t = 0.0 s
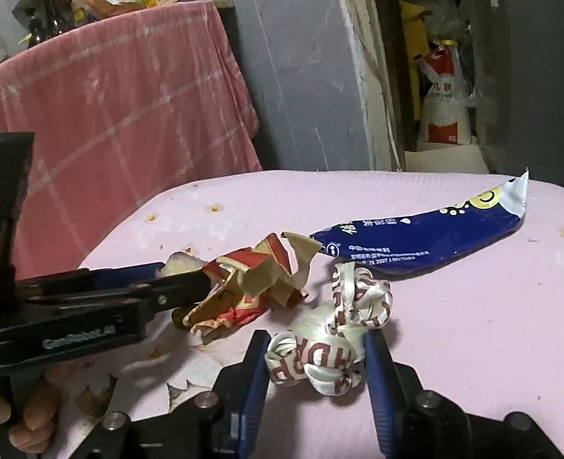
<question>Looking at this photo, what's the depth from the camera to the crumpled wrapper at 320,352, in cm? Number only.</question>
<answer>10</answer>
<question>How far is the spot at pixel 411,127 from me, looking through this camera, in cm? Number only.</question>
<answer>130</answer>
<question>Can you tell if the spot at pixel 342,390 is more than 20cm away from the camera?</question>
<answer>nope</answer>
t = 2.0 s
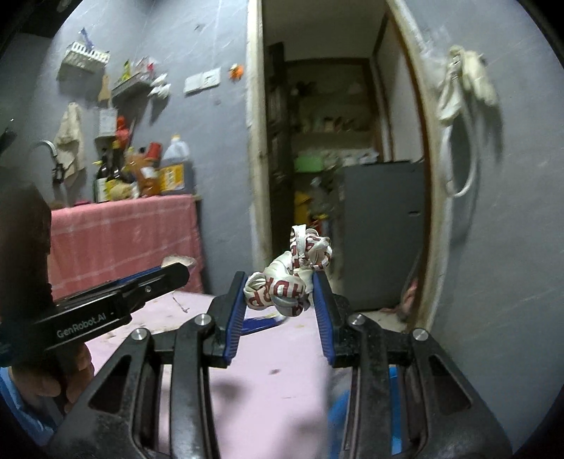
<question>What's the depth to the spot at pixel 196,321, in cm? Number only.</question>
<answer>7</answer>
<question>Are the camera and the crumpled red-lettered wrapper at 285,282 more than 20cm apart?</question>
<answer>nope</answer>
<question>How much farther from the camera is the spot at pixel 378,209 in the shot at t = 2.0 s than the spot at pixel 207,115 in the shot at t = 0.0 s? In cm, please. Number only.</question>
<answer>56</answer>
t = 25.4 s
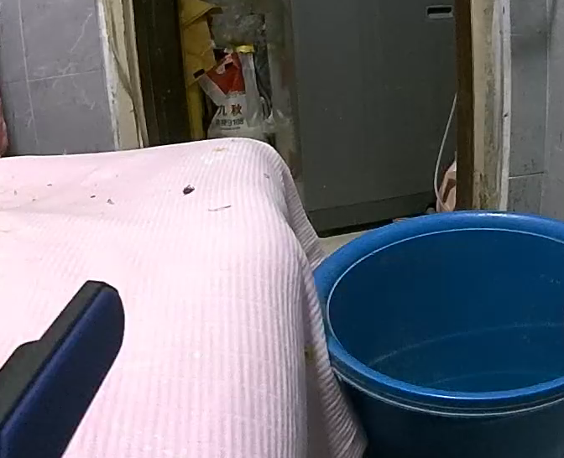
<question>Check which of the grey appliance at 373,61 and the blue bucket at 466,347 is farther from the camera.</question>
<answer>grey appliance</answer>
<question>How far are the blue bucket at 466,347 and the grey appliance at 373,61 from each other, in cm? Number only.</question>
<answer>89</answer>
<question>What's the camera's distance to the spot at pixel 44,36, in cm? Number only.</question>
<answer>81</answer>
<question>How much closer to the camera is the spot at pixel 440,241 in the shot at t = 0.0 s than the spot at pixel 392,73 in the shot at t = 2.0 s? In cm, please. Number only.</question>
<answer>103</answer>
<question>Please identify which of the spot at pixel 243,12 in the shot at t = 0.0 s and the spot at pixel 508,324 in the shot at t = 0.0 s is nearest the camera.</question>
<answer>spot at pixel 508,324 in the shot at t = 0.0 s</answer>
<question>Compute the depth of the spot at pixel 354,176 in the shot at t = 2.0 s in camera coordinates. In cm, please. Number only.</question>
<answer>102</answer>
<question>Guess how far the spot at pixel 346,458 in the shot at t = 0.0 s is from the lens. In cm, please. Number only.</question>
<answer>9</answer>
